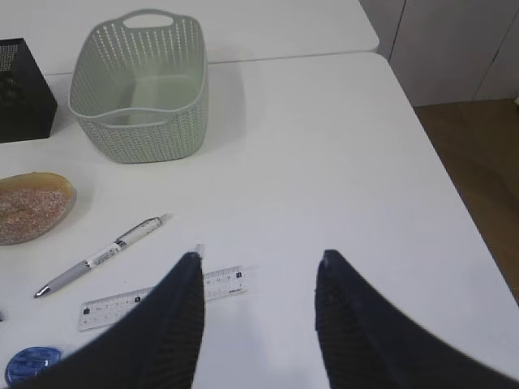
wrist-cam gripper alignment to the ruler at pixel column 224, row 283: Left 2.9 cm, then down 18.1 cm.
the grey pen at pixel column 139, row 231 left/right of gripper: Left.
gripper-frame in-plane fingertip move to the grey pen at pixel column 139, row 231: Left 12.2 cm, then down 15.6 cm.
